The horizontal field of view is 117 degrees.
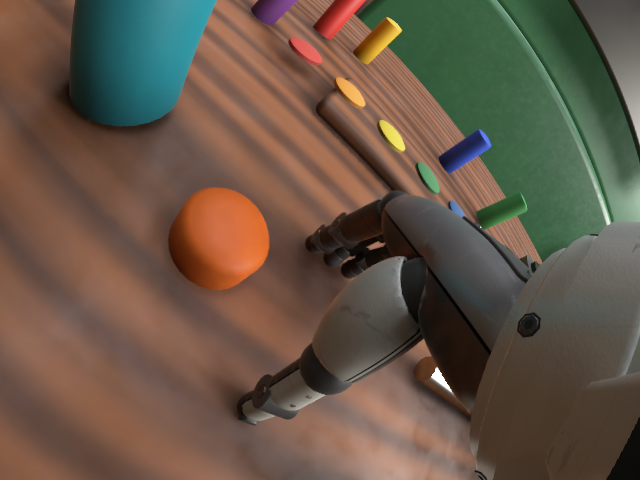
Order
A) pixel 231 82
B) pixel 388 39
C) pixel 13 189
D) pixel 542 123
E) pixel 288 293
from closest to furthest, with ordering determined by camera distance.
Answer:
pixel 13 189
pixel 288 293
pixel 231 82
pixel 388 39
pixel 542 123

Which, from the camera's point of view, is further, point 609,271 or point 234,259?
point 234,259

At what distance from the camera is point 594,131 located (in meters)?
1.093

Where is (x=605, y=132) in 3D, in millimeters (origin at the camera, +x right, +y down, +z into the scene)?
(1457, -549, 1067)

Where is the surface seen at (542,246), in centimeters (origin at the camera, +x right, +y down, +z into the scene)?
(124.9, 3.6, 146.0)

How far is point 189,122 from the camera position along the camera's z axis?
168mm

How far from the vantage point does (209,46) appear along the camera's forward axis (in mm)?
215

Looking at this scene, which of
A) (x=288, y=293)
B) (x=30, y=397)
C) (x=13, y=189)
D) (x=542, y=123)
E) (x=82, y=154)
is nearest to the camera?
(x=30, y=397)

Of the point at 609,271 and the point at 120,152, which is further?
the point at 120,152

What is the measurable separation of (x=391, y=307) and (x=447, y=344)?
0.72 inches

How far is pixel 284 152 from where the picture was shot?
0.709 feet

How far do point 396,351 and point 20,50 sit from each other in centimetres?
23.9

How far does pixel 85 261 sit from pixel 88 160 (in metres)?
0.050

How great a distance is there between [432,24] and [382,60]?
2.187 feet

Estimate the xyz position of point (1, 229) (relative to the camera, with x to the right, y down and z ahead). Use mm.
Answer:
(-124, -4, 77)

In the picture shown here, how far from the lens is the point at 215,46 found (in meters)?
0.220

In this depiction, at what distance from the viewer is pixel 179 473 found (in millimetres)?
87

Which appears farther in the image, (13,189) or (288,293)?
(288,293)

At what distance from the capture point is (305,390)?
0.092 metres

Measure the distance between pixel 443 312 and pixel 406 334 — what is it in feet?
0.051

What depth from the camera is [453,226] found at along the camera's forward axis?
0.260ft

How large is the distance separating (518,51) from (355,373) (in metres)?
1.405

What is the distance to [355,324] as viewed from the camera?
0.256 feet
